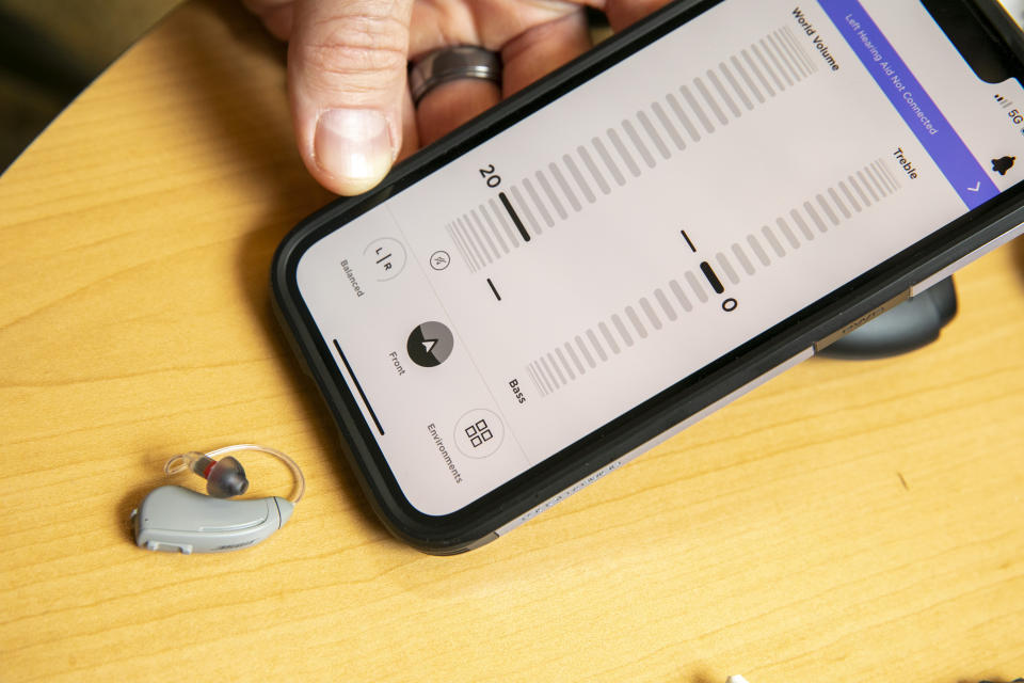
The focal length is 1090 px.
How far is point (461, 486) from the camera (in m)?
0.191
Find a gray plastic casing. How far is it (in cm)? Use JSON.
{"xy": [206, 522], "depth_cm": 18.3}
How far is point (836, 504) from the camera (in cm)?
20.5
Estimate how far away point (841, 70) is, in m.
0.200
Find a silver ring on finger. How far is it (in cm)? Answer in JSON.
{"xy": [452, 68], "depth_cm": 23.6}
